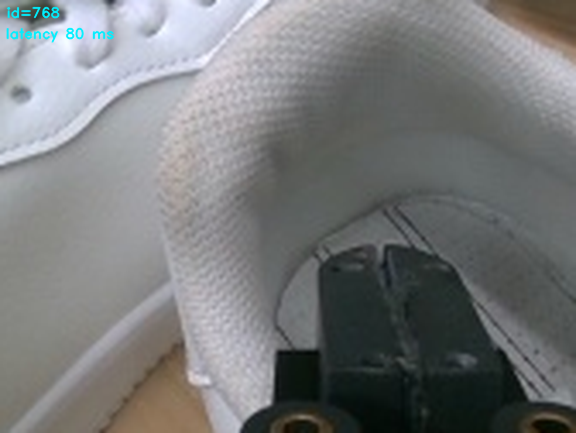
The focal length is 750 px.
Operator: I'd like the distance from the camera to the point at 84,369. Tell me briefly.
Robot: Somewhere near 17.0 cm.
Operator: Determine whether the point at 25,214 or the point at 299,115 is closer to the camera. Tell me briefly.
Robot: Should be the point at 299,115.
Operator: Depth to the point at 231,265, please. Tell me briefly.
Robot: Roughly 10.4 cm from the viewpoint.
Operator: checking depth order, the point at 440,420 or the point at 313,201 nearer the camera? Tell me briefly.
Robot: the point at 440,420
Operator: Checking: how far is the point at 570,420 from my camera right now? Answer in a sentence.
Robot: I'd estimate 7.0 cm.
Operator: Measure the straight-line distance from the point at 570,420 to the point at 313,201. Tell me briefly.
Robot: Estimated: 6.2 cm.
